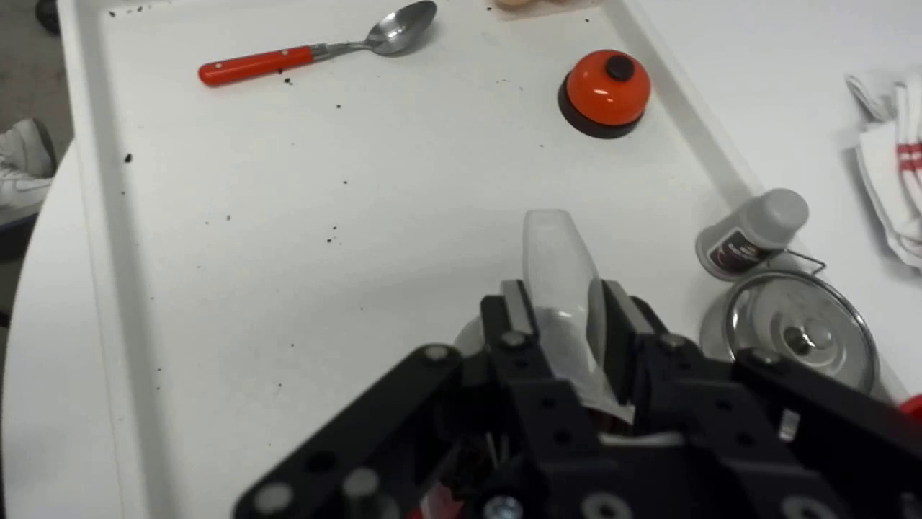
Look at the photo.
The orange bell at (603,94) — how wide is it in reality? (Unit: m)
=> 0.065 m
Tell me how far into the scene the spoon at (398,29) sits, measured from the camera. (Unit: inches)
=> 16.7 in
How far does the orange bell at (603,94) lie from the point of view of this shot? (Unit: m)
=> 0.398 m
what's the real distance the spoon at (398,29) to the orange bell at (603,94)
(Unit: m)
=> 0.171 m
